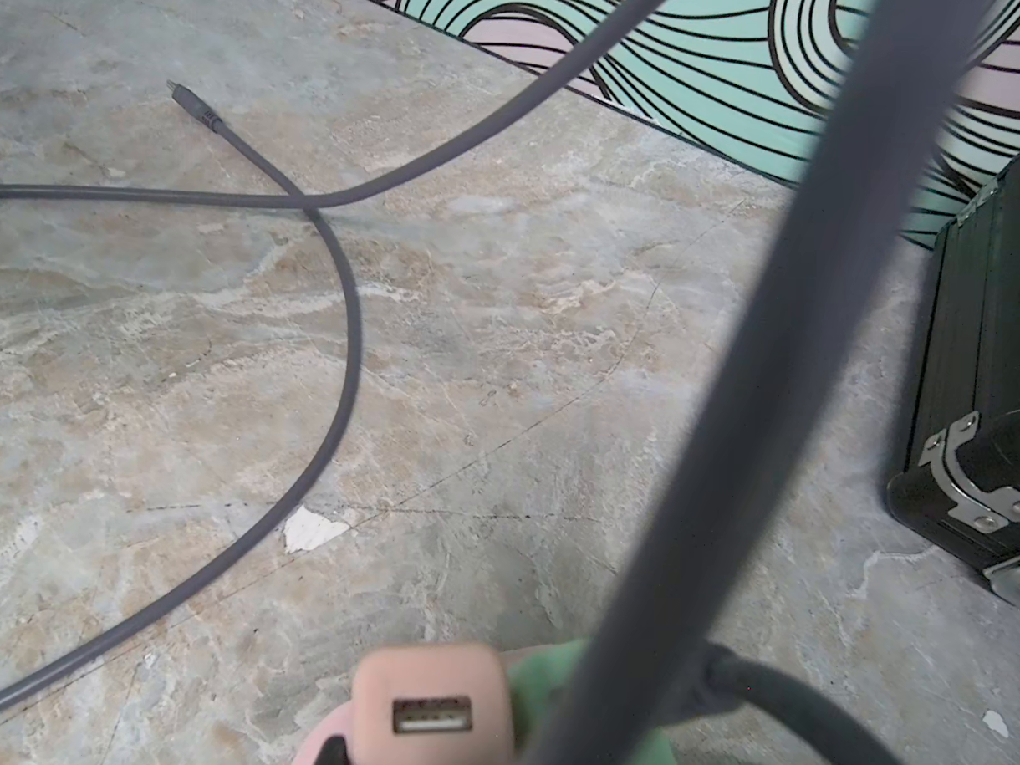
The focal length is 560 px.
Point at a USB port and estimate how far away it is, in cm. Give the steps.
Pixel: (415, 713)
Edges: (392, 716), (472, 714)
Apparent span = √((472 - 392)² + (716 - 714)²) = 80 px
True span ≈ 1.3 cm
Depth = focal length · true span / apparent span = 560 · 1.3 / 80 = 9.1 cm
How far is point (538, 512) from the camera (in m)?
0.218
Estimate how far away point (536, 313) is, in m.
0.269
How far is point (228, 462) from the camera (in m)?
0.207
